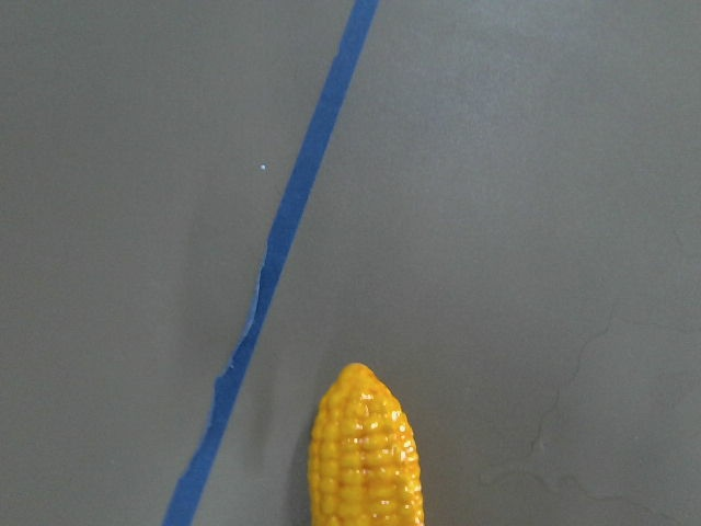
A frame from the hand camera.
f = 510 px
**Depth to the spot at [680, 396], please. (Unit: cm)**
20.9cm.

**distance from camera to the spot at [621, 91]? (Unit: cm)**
22.8cm.

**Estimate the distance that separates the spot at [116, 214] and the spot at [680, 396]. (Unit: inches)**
9.6in.

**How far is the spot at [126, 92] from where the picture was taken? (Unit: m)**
0.214m.

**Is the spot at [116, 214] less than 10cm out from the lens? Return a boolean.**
False

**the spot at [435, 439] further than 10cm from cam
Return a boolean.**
True

